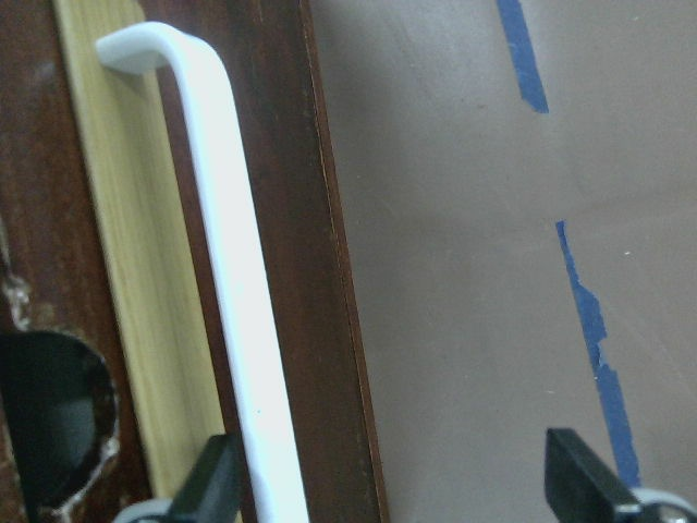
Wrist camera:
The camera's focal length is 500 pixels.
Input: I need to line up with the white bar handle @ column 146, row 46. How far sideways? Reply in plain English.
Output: The lateral shift required before the jaws line up with the white bar handle @ column 146, row 46 is 0.063 m left.
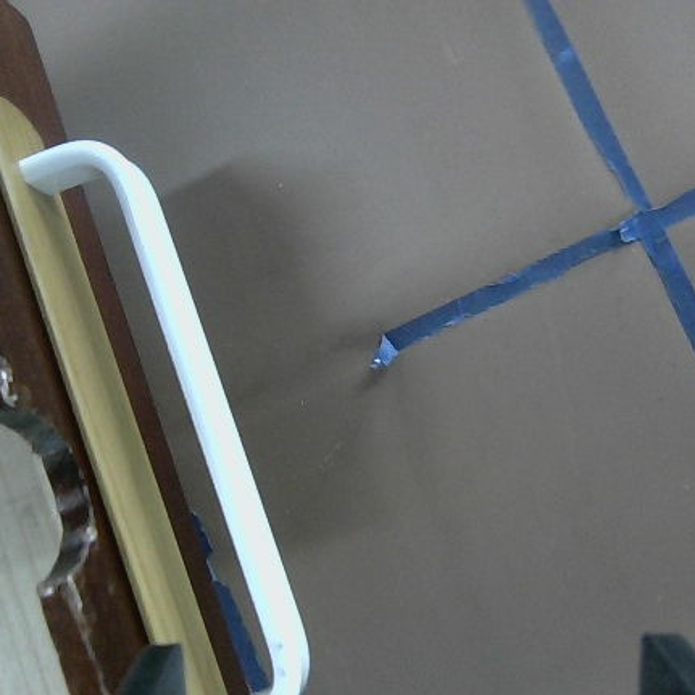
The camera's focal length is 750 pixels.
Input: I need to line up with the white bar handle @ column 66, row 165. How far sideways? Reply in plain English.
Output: The lateral shift required before the jaws line up with the white bar handle @ column 66, row 165 is 0.089 m left.
